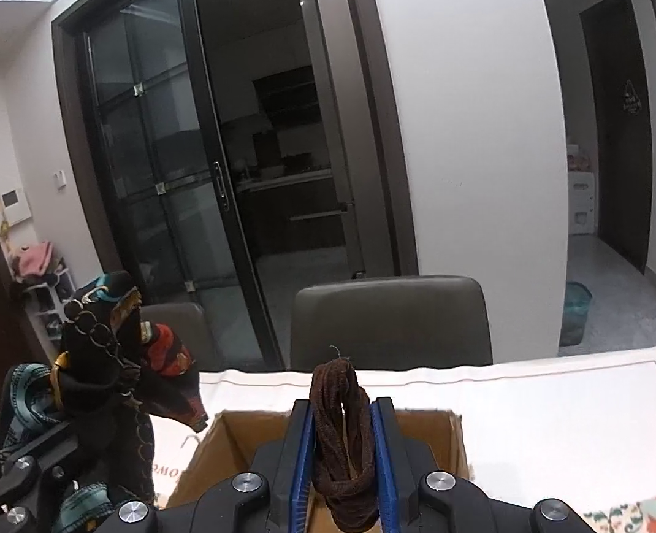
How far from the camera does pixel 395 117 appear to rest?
3.995 ft

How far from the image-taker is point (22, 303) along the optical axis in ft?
5.429

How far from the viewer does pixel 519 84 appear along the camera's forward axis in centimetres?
106.1

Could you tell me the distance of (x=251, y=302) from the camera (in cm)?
173.0

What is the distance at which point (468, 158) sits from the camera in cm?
120.6

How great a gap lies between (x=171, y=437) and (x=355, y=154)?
1.259 m

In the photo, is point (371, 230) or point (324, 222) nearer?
point (371, 230)

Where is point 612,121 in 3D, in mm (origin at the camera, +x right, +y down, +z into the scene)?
(2298, -1289, 2301)

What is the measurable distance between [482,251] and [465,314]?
0.774 metres

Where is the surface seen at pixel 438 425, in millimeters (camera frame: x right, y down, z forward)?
(97, 137, 299)

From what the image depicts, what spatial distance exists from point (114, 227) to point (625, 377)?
6.893 ft

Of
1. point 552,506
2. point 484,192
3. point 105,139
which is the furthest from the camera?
point 105,139

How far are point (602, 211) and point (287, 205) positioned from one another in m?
2.925

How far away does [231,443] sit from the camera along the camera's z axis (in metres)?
0.351

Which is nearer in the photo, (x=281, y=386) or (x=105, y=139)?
(x=281, y=386)

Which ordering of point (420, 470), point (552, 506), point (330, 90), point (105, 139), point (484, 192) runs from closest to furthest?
1. point (552, 506)
2. point (420, 470)
3. point (484, 192)
4. point (330, 90)
5. point (105, 139)

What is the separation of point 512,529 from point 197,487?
0.308 m

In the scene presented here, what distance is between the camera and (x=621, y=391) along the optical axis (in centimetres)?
41.8

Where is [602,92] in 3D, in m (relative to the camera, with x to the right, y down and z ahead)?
(2.287, -1.576, 2.339)

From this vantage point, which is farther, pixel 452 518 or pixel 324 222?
pixel 324 222

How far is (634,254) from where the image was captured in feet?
7.271

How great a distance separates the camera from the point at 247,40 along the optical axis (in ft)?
10.222

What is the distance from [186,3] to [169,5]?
10.0 centimetres
